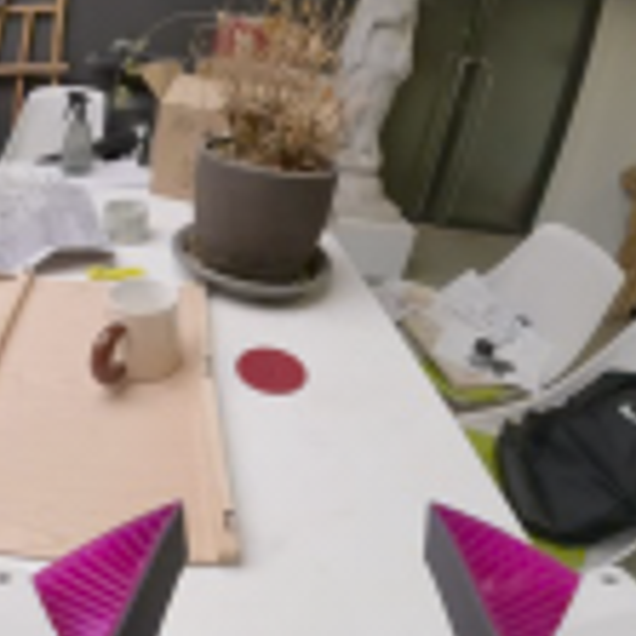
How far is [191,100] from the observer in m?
0.965

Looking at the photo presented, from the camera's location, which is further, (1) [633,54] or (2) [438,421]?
(1) [633,54]

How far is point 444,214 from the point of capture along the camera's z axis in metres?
3.748

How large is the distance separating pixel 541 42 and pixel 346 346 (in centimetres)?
363.3

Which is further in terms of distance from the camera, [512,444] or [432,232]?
[432,232]

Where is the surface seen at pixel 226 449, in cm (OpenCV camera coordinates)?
(-9.6, 13.7, 50.7)

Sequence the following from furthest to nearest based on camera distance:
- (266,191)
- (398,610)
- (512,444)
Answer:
1. (512,444)
2. (266,191)
3. (398,610)

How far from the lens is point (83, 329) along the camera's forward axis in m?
0.610

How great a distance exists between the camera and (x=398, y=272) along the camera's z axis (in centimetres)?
266.1

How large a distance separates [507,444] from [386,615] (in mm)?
718

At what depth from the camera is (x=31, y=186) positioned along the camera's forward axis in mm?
950

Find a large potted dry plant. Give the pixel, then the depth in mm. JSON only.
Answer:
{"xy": [266, 203], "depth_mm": 695}

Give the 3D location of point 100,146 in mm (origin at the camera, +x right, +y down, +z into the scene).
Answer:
(-860, -686, 1776)

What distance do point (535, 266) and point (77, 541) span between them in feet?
4.836

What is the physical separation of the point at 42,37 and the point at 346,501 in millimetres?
2695

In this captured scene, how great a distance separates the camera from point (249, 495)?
1.521 ft

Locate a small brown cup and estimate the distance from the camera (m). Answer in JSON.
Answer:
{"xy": [140, 346], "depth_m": 0.530}

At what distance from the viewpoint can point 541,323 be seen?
1431mm

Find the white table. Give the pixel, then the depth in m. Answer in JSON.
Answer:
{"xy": [346, 501], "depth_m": 0.483}

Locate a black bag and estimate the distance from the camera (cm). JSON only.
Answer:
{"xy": [604, 449], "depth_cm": 85.2}

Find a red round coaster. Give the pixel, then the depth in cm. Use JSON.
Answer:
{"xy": [272, 375], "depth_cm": 63.0}

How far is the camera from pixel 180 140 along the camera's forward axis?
0.998m
